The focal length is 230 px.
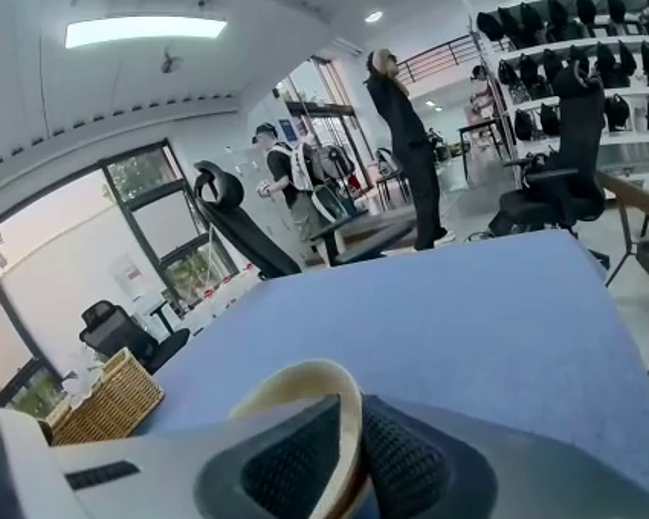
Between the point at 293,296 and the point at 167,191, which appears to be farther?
the point at 167,191

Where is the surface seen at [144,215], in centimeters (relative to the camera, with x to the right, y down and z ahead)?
(-236.2, -61.8, 267.1)

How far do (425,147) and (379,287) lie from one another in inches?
69.72

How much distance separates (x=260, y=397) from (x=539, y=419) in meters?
0.18

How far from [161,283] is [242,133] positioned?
2.62m

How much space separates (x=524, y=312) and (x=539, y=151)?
2167 millimetres

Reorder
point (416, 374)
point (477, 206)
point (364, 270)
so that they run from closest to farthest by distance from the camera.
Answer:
point (416, 374) → point (364, 270) → point (477, 206)

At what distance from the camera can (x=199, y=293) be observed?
3.05 m

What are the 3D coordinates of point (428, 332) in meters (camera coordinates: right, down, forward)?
(0.100, 0.069, 0.201)

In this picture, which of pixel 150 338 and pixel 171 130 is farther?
pixel 171 130

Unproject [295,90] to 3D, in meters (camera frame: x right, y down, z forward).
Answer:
(-0.728, -3.906, 4.825)

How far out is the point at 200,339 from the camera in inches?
19.05

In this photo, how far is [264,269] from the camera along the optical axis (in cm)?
68.0

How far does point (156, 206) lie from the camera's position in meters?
2.81

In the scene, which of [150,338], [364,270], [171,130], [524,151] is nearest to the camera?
[364,270]

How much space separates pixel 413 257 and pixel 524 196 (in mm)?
1329

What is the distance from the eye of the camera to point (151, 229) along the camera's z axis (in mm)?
2731

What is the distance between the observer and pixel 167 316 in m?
2.10

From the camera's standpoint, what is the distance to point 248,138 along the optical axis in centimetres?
365.7

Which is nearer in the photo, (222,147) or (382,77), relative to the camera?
(382,77)

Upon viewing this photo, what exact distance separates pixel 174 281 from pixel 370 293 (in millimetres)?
3274

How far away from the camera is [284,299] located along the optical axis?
17.83 inches

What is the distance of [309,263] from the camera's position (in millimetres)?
3554
